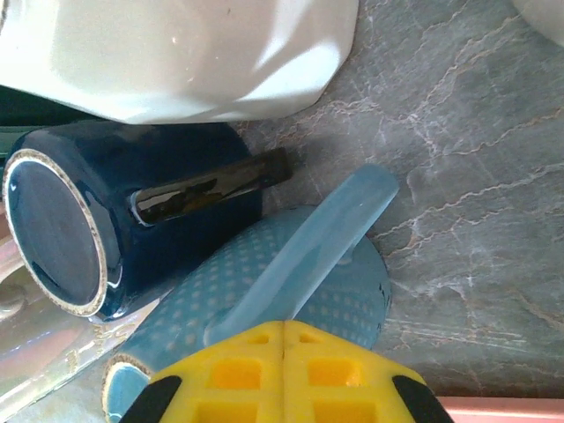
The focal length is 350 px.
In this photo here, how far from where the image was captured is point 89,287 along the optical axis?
0.133m

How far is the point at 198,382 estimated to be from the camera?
6.2cm

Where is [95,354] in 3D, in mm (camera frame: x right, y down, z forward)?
(-124, 95, 222)

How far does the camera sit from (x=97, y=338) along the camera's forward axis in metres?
0.217

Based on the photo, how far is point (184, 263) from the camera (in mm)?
145

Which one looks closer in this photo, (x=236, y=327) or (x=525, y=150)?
(x=236, y=327)

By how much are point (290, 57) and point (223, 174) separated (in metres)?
0.047

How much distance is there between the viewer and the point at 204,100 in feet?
0.329

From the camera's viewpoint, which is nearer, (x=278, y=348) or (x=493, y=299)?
(x=278, y=348)

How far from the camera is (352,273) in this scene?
0.424 ft

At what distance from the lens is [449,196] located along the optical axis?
13.8 centimetres

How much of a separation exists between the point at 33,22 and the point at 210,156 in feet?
0.320

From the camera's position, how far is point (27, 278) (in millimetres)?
188

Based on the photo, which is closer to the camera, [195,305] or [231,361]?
[231,361]

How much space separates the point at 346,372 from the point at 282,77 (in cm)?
9.1

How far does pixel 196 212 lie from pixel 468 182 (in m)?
0.109

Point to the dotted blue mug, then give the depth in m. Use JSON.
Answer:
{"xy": [300, 291], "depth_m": 0.094}

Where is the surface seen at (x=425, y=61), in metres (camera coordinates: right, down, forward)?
(0.053, -0.056, 0.129)
